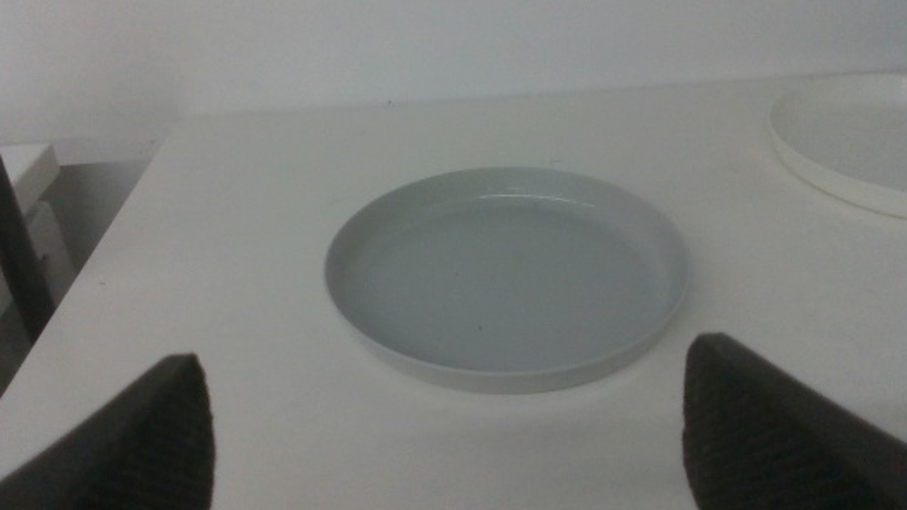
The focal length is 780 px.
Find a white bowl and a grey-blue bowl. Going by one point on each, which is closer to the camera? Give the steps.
White bowl: pixel (895, 145), depth: about 50.6 cm
Grey-blue bowl: pixel (508, 278), depth: about 40.7 cm
Comparison: 40.7 < 50.6
Answer: grey-blue bowl
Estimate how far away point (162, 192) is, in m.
0.529
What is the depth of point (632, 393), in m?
0.329
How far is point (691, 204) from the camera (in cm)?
46.1
